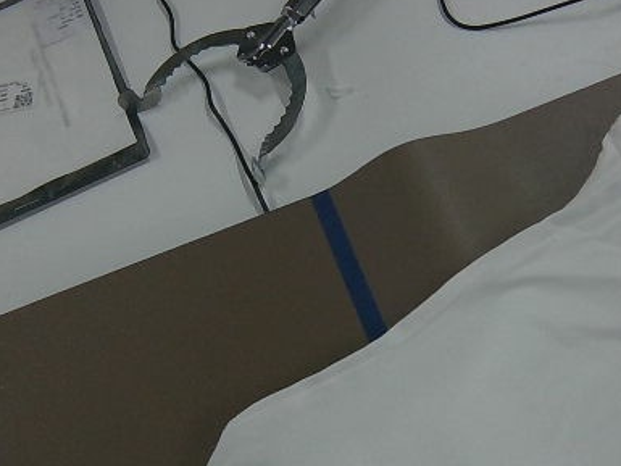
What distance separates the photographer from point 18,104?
655 mm

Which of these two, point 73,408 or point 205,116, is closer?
point 73,408

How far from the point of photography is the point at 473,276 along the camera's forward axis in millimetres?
332

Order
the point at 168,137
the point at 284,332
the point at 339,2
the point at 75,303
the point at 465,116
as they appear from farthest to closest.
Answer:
the point at 339,2, the point at 168,137, the point at 465,116, the point at 75,303, the point at 284,332

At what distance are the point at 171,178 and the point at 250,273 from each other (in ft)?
0.70

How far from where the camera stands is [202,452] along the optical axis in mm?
335

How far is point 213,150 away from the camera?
57.8cm

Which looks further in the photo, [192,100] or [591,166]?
[192,100]

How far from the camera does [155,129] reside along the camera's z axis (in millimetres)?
603

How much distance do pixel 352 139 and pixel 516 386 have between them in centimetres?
28.3

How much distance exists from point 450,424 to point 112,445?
15.6 centimetres

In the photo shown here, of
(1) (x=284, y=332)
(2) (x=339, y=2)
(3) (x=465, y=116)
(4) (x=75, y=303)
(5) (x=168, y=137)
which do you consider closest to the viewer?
(1) (x=284, y=332)

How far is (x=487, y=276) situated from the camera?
12.99 inches

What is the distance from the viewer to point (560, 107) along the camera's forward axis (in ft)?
1.30

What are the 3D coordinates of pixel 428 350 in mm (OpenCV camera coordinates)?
(51, 51, 322)

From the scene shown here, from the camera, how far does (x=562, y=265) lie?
0.33 m

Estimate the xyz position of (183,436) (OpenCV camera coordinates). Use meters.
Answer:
(-0.058, 0.092, 0.341)

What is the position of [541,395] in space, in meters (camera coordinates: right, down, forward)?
(0.097, 0.069, 0.308)

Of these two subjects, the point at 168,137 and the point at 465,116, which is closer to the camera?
the point at 465,116

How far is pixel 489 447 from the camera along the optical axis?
29.5 cm

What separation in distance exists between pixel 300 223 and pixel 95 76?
0.34m

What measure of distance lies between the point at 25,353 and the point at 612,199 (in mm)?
295

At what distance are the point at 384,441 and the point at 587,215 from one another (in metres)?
0.14
